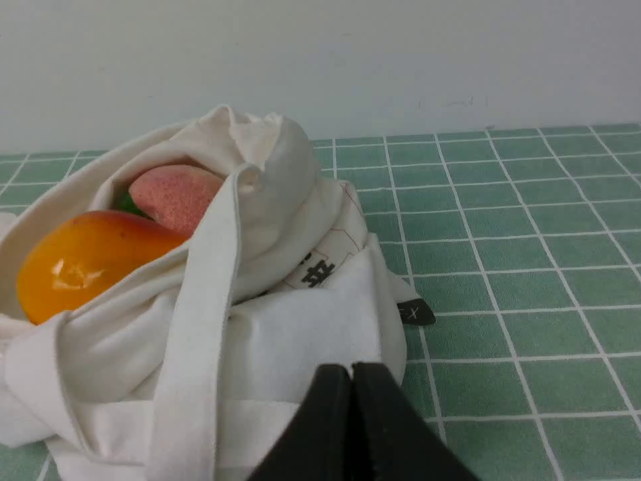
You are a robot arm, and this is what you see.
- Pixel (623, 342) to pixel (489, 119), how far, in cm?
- 26.1 cm.
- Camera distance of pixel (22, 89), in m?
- 0.507 m.
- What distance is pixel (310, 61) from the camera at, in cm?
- 49.1 cm.
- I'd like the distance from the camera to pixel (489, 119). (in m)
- 0.526 m.
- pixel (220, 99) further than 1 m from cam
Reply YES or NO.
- NO.
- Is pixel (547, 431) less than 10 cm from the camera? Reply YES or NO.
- NO.
